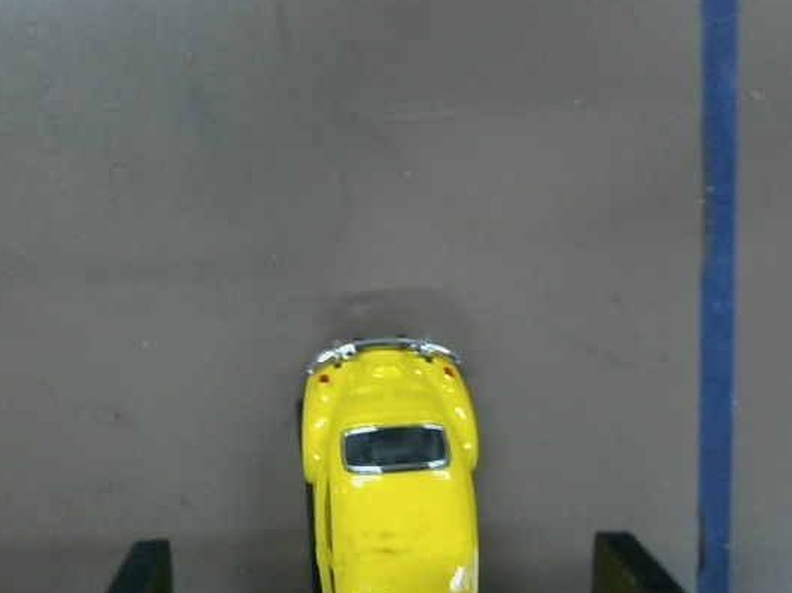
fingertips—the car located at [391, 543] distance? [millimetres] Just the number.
5
